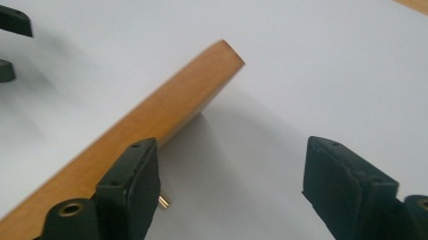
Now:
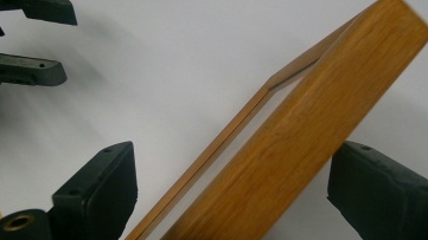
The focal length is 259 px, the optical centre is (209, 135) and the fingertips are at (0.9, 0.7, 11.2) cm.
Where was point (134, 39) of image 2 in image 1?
[85, 56]
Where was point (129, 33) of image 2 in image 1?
[82, 51]
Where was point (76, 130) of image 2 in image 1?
[18, 127]
